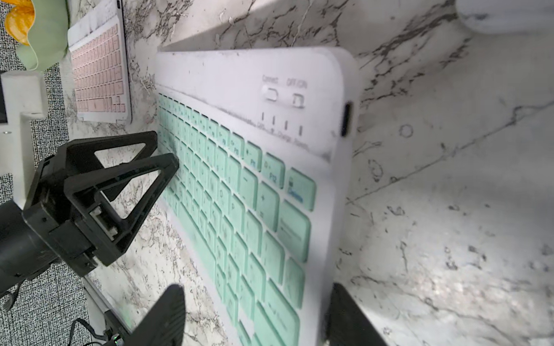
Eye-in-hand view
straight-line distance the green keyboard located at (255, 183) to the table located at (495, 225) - 9.1 cm
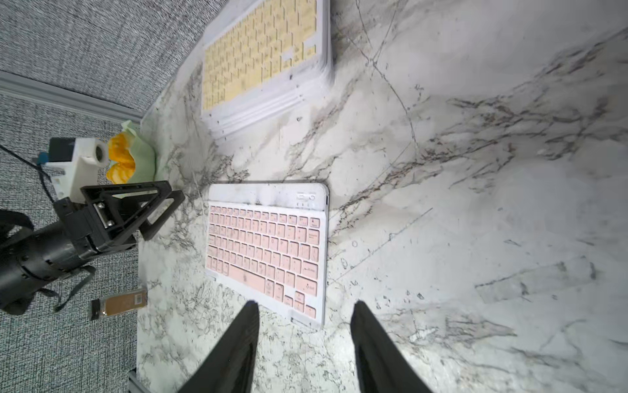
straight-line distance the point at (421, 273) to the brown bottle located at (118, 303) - 68.3 cm
